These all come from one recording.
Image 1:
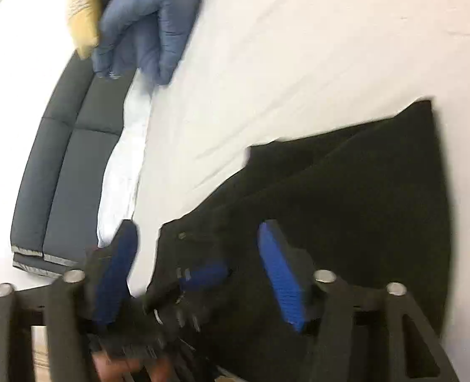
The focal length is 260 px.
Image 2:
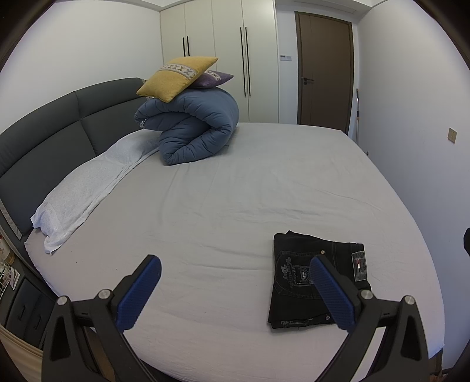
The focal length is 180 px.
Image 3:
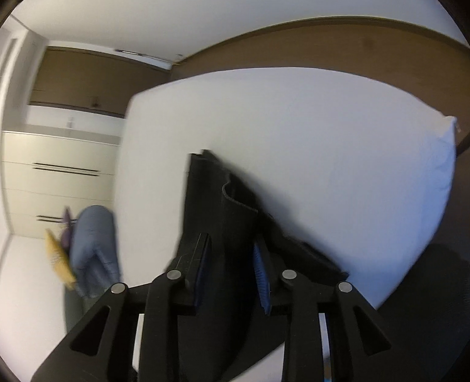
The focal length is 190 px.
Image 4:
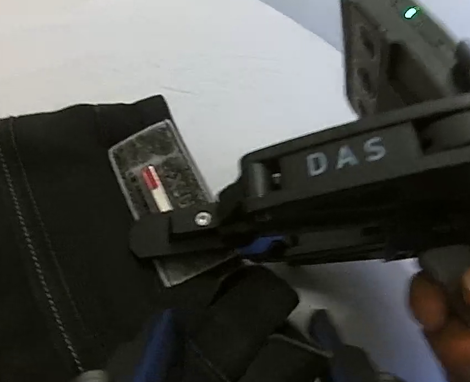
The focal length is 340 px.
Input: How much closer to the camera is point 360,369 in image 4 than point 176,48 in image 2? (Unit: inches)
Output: 85.6 inches
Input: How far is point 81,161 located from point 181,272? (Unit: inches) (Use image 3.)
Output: 112.1 inches
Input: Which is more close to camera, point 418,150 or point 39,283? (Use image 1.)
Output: point 418,150
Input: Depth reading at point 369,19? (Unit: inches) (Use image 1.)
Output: 9.4 inches
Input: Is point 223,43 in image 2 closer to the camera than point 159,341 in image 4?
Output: no
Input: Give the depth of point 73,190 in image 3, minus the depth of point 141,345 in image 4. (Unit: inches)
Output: 73.5 inches
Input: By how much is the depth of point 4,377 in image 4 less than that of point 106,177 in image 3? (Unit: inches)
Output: 84.5 inches
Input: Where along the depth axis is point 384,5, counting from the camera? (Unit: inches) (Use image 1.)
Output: 8.4 inches
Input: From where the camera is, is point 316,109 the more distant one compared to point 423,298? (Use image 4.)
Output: yes
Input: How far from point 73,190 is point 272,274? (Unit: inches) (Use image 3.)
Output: 116.5 inches
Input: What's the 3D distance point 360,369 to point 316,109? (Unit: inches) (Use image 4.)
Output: 11.5 inches
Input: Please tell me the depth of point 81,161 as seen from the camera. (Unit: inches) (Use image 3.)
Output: 77.3 inches
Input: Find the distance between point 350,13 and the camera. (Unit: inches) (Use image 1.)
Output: 10.4 inches
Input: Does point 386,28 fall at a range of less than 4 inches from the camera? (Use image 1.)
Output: no
